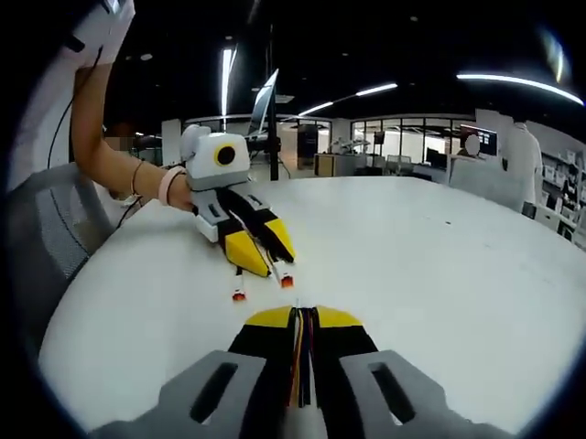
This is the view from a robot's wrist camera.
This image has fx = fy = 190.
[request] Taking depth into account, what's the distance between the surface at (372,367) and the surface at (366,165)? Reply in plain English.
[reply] The distance from the surface at (372,367) to the surface at (366,165) is 539.9 cm.
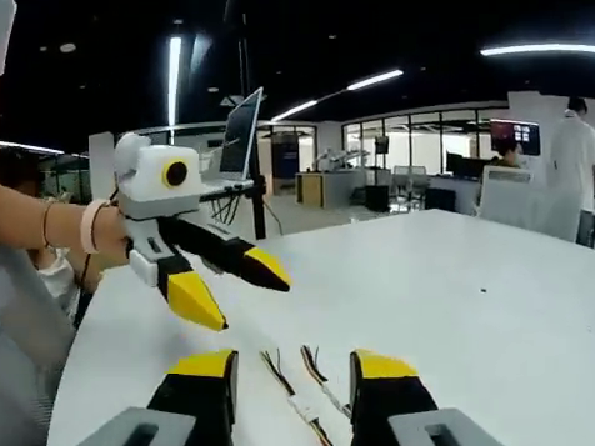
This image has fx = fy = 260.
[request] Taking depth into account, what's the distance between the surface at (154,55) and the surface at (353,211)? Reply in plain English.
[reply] The distance from the surface at (154,55) to the surface at (353,211) is 411.3 cm.
